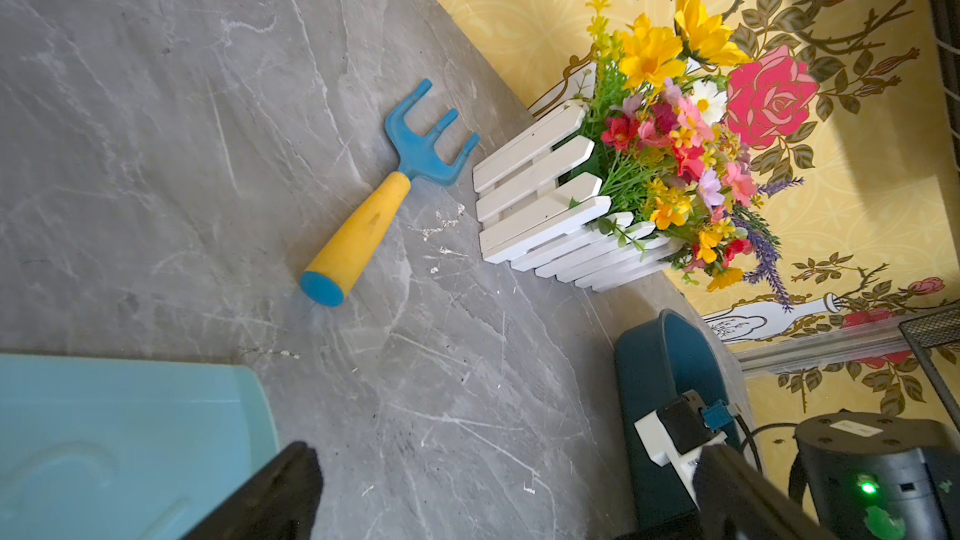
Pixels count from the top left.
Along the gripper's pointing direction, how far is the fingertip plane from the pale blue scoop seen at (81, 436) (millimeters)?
33 mm.
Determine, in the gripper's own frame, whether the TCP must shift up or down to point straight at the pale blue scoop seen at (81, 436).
Down.
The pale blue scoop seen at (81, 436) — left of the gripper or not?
Yes.
